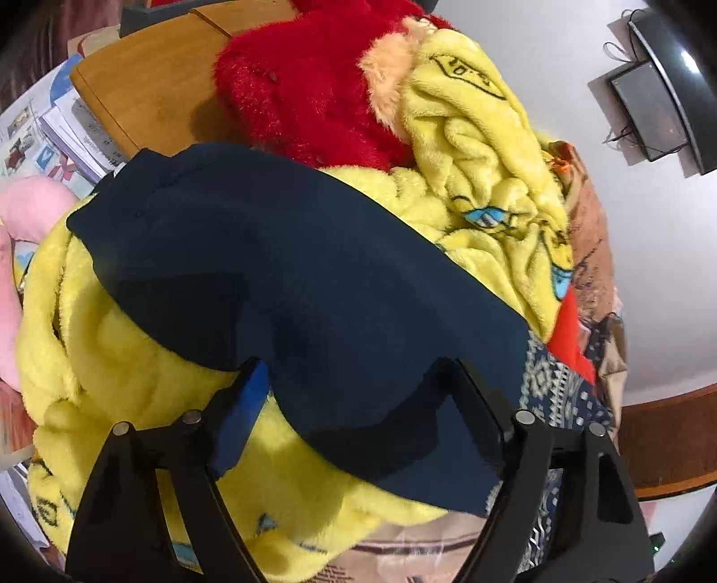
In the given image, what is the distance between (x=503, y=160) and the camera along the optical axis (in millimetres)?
162

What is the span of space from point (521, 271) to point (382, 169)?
112mm

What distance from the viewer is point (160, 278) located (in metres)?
0.089

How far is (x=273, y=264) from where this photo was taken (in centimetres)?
10.3

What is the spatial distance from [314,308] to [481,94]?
169mm

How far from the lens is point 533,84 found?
0.593 m

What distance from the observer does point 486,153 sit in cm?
15.6

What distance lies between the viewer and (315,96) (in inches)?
4.93

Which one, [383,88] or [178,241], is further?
[383,88]

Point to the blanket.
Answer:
(135, 372)

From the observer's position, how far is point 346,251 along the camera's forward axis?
11.3cm

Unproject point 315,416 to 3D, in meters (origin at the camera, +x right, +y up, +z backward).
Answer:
(-0.017, -0.050, -0.100)

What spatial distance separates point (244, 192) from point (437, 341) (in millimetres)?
107

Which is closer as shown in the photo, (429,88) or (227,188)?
(227,188)

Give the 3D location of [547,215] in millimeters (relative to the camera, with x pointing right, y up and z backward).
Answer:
(159, 62, -187)

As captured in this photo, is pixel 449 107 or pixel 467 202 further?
pixel 467 202

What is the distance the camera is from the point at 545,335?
168 millimetres

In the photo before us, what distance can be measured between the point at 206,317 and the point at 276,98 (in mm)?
119
